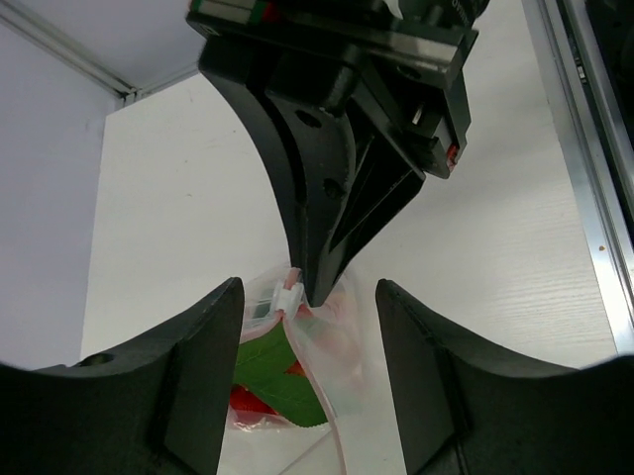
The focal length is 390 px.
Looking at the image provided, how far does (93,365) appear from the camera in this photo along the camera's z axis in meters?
0.07

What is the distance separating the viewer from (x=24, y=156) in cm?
58.9

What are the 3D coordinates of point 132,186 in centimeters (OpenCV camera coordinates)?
(-31.7, -9.3, 65.4)

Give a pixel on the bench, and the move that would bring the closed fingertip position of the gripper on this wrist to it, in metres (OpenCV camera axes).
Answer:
(515,247), offset (0.195, -0.013, 0.228)

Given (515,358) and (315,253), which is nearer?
(515,358)

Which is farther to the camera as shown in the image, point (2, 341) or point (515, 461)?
point (2, 341)

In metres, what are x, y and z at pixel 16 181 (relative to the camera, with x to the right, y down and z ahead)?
(-0.453, -0.089, 0.572)

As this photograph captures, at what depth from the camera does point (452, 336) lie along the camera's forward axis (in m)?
0.09

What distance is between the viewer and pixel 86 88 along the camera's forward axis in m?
0.71

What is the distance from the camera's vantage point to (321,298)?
0.19 meters

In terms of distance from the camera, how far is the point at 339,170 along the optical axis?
11.9 centimetres

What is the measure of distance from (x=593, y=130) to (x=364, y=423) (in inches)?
14.76

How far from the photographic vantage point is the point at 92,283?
0.64 m

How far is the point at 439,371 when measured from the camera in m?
0.08

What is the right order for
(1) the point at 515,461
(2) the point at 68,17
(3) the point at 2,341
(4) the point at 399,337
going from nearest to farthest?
(1) the point at 515,461
(4) the point at 399,337
(3) the point at 2,341
(2) the point at 68,17

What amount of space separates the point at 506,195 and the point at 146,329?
508 mm

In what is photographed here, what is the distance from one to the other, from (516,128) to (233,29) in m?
0.39

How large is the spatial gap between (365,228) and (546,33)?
392mm
